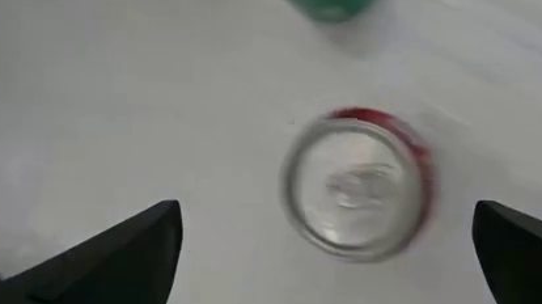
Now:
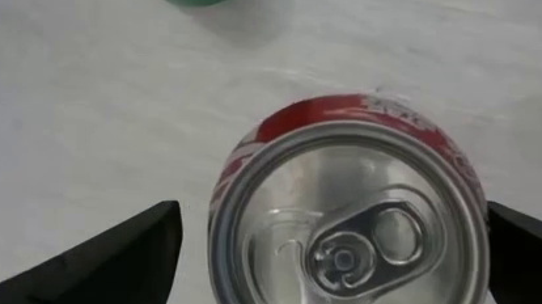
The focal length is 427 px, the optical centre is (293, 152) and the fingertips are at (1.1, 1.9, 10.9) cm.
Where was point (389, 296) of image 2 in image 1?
[366, 215]
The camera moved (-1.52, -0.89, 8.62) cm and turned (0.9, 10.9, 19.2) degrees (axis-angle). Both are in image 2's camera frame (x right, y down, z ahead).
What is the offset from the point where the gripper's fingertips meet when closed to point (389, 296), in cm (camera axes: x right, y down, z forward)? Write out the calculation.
Same point in image 1: (366, 215)
Lens distortion: small
Without the rotation = (366, 215) rotated by (-0.9, -10.9, -19.2) degrees = (303, 207)
Parallax in y = 207 - 296 = -89 px
Pixels from centre = 207 - 152 = 55 px
Depth = (focal length * move down - pixels from centre * move ahead) / parallax = (427 * (-0.89) - 55 * 8.62) / (-89) = (-380.03 - 474.1) / (-89) = -854.13 / (-89) = 9.6 cm
Right of the camera = (x - centre x) * depth / focal length = (389 - 293) * 9.6 / 427 = 2.2 cm
Down from the camera = (y - centre y) * depth / focal length = (296 - 152) * 9.6 / 427 = 3.2 cm
From the fingertips = (right, down, depth) - fingertips = (2.2, 3.2, 9.6) - (1.1, 1.9, 10.9) = (1.1, 1.3, -1.3) cm
Would closing now pinch that exact spot? yes
